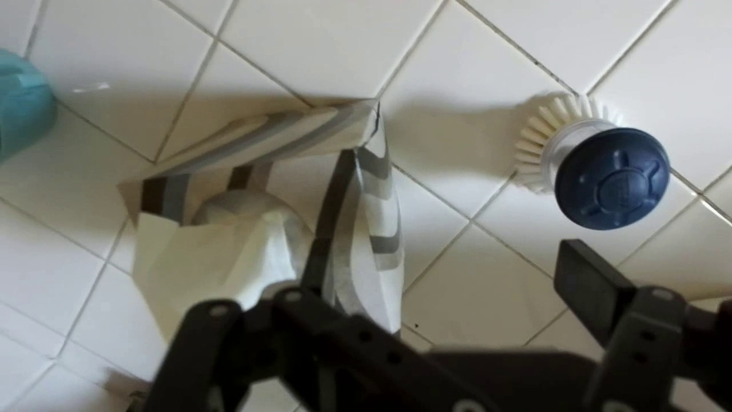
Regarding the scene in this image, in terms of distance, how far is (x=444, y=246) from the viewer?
1.075 feet

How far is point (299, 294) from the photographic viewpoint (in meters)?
0.12

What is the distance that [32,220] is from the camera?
1.180ft

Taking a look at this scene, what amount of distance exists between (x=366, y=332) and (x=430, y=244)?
24.0 cm

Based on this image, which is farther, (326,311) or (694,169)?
(694,169)

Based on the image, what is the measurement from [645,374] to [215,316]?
0.09 meters

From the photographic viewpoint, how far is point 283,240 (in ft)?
0.58

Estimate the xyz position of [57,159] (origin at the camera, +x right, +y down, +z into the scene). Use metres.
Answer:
(-0.247, -0.038, 0.334)

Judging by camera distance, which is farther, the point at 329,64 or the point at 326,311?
the point at 329,64

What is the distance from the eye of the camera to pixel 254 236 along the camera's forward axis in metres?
0.17

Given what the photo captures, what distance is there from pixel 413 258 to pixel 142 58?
0.25 metres

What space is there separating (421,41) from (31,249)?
1.232 feet

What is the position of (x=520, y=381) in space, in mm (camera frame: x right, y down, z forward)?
(31, 36, 87)

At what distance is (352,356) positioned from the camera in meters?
0.09

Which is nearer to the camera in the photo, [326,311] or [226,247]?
[326,311]

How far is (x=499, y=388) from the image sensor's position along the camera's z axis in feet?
0.28

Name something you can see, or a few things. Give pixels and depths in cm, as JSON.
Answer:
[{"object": "box", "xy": [303, 171], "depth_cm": 17.8}]

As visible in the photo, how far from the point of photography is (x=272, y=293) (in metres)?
0.12
